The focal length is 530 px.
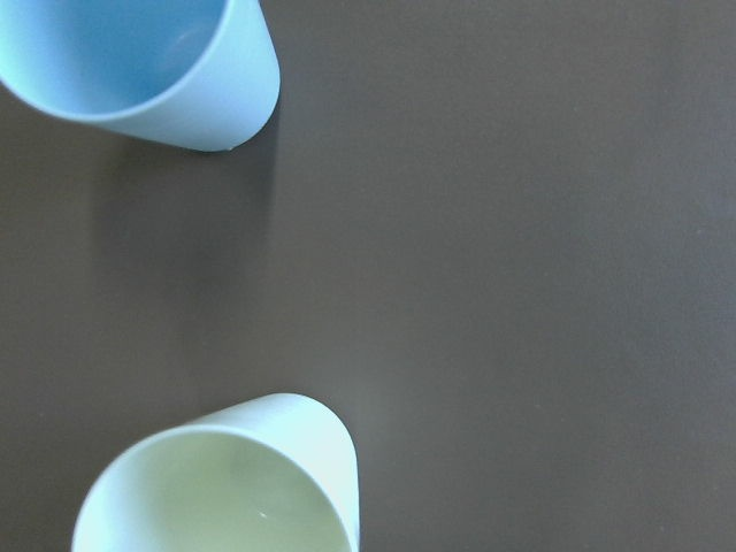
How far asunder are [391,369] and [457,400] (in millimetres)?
29

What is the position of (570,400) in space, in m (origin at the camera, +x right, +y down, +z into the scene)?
(0.079, 0.050, 0.209)

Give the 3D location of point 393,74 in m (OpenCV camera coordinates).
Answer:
(0.010, -0.081, 0.216)

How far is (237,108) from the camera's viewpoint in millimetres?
183

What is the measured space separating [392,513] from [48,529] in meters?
0.150

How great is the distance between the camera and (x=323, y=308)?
0.218 meters

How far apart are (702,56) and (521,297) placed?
0.116 m

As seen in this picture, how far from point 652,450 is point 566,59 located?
15.6 cm

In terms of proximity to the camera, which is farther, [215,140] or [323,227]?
[323,227]

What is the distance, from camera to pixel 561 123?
0.209 metres

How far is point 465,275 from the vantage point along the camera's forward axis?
0.213 meters

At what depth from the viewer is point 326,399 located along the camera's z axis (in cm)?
21.8

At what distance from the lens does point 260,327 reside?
8.69 inches

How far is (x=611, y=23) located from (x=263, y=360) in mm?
193

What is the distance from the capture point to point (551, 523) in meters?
0.209

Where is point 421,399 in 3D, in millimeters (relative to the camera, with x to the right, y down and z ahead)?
(21, 51, 214)

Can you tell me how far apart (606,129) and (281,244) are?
0.450 ft

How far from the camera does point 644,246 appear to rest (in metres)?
0.206

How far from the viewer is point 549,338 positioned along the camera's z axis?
0.688 feet
